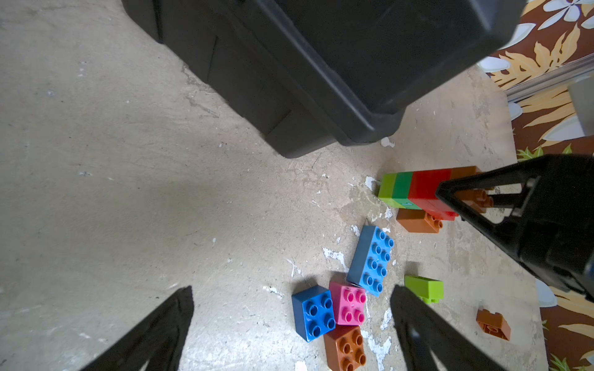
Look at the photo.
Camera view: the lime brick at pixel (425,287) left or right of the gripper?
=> Right
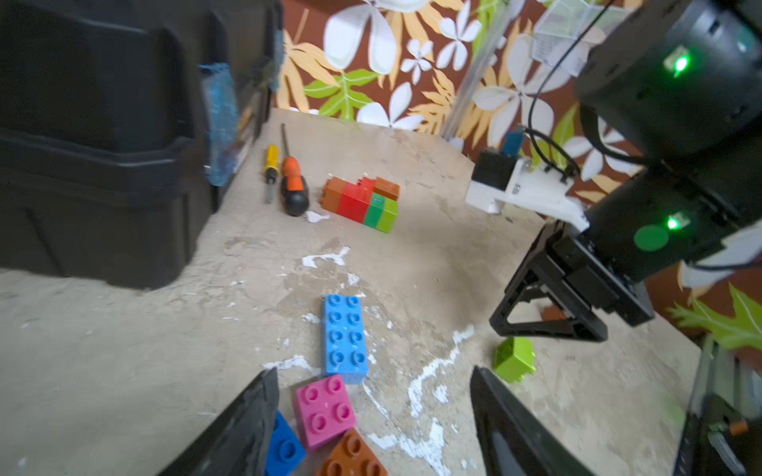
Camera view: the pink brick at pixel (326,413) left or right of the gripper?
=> Left
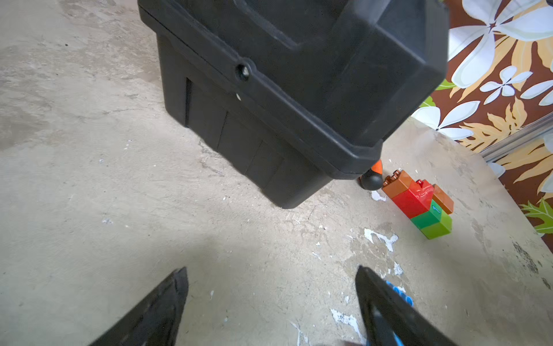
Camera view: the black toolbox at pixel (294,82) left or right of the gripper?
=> Right
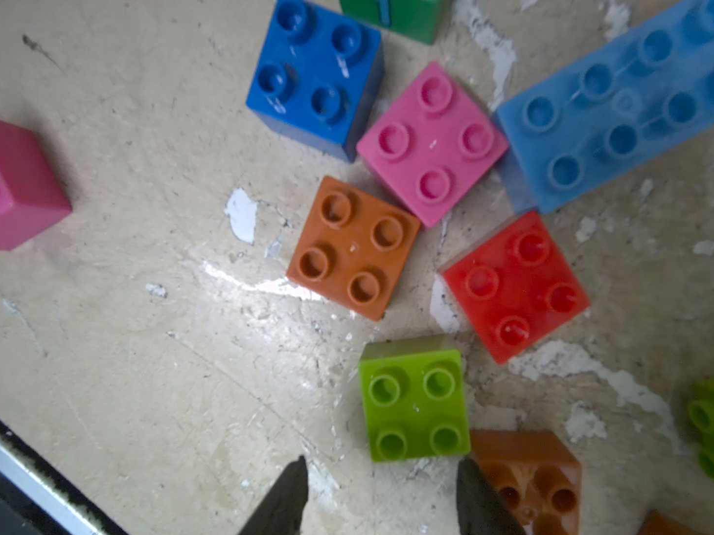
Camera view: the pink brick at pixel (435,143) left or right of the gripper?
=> Right
